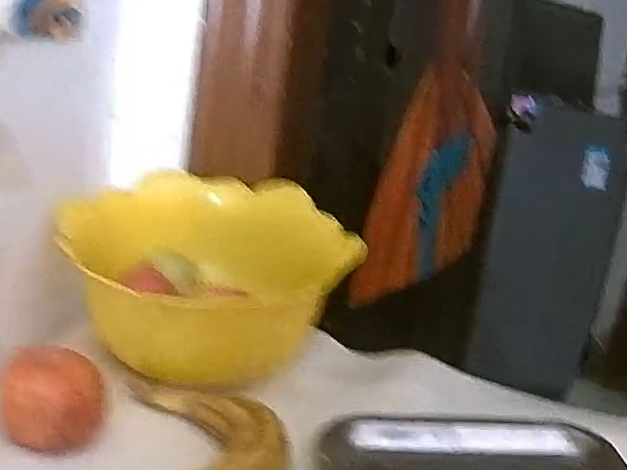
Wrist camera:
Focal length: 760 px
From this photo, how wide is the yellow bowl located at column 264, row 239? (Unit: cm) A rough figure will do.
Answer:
20 cm
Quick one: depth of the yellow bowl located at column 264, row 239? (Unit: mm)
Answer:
627 mm
